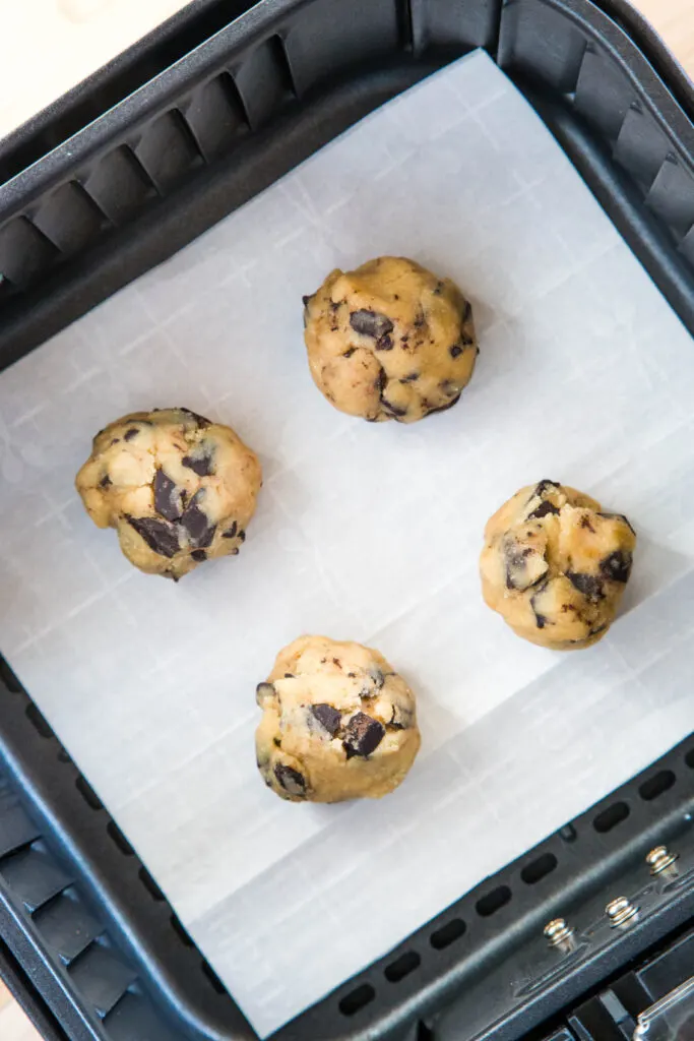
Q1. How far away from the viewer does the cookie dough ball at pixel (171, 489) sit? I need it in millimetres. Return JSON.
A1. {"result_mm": 420}

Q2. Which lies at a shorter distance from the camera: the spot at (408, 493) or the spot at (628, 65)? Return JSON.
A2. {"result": "spot at (628, 65)"}

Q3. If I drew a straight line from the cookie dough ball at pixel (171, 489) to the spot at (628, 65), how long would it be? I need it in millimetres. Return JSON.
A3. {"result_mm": 151}

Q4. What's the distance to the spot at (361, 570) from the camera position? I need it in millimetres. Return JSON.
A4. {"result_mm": 436}

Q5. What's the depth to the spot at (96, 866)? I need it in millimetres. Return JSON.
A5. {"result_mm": 425}

